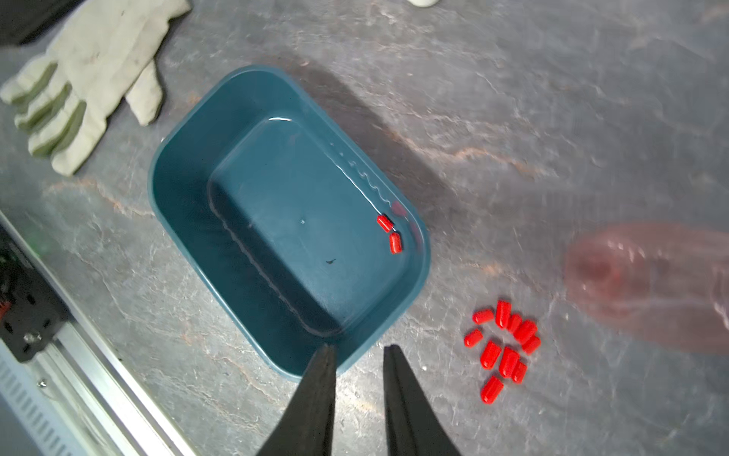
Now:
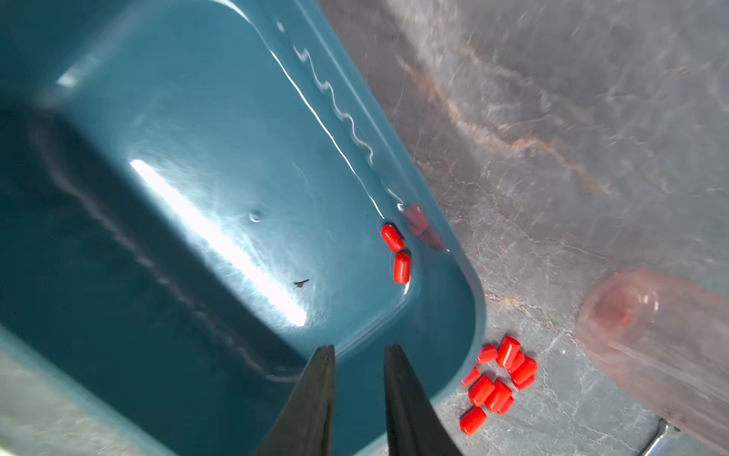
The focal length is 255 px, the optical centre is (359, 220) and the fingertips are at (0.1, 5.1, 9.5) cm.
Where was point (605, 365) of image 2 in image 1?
[622, 330]
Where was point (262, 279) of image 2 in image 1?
[307, 261]
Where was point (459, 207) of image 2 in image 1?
[429, 199]
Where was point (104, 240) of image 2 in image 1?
[228, 240]
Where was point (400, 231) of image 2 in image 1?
[391, 219]
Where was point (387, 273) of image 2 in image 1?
[386, 247]
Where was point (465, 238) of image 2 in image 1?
[439, 220]
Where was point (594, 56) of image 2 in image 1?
[494, 96]
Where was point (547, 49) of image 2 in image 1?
[462, 100]
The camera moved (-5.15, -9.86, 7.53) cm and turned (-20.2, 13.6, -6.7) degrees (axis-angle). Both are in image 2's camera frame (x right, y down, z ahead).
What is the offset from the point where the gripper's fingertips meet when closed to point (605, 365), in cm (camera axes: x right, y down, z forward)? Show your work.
In image 1: (622, 330)
Lens distortion: small
With the camera's turn undone = (622, 330) rotated by (20.2, -13.6, 6.7) degrees = (499, 244)
Disparity in y = 244 - 365 = -121 px
Pixels from centre = 244 - 220 = 24 px
Depth = (focal length * move down - pixels from centre * move ahead) / disparity = (255 * (-9.86) - 24 * 7.53) / (-121) = (-2514.3 - 180.72) / (-121) = -2695.02 / (-121) = 22.3 cm
Right of the camera ≈ 21.5 cm
Down from the camera ≈ 11.9 cm
From the fingertips = (right, down, depth) - fingertips = (21.5, 11.9, 22.3) - (0.1, 5.1, 9.5) = (21.4, 6.8, 12.8) cm
Is that point where the fingertips would close? no
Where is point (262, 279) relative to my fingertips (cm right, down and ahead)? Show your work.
In image 1: (307, 261)
Lens distortion: small
With the camera's turn undone = (307, 261) rotated by (20.2, -13.6, 6.7) degrees = (239, 159)
Disparity in y = 159 - 279 = -120 px
Pixels from centre = 159 - 220 = -61 px
Depth = (focal length * move down - pixels from centre * move ahead) / disparity = (255 * (-9.86) - (-61) * 7.53) / (-120) = (-2514.3 - (-459.33)) / (-120) = -2054.97 / (-120) = 17.1 cm
Right of the camera ≈ -6.5 cm
Down from the camera ≈ 3.7 cm
From the fingertips = (right, down, depth) - fingertips = (-6.5, 3.7, 17.1) - (0.1, 5.1, 9.5) = (-6.6, -1.4, 7.6) cm
Is that point where the fingertips would close? no
